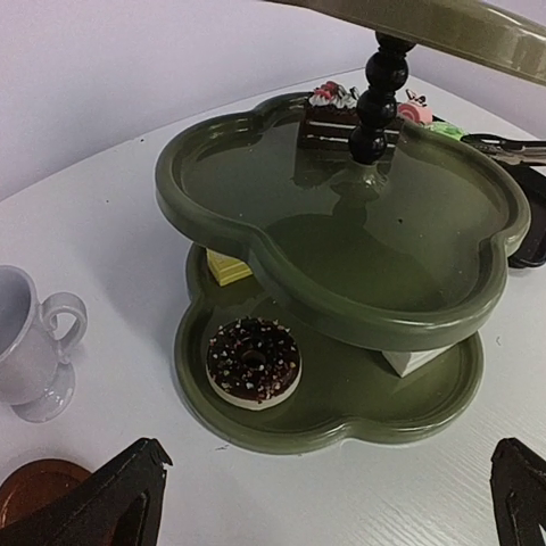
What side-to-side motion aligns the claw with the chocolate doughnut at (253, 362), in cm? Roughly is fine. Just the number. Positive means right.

-5

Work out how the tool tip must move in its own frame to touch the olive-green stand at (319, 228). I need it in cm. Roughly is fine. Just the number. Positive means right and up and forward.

[-1, 2, 13]

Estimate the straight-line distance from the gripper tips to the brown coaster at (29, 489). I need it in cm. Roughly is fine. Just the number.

24

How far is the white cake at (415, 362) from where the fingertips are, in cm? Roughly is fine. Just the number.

21

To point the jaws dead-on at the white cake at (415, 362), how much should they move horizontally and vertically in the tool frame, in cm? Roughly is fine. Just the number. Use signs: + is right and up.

[7, -10]

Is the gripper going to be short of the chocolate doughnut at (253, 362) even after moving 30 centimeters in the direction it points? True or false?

False

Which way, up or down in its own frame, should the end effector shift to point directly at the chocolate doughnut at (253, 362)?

down

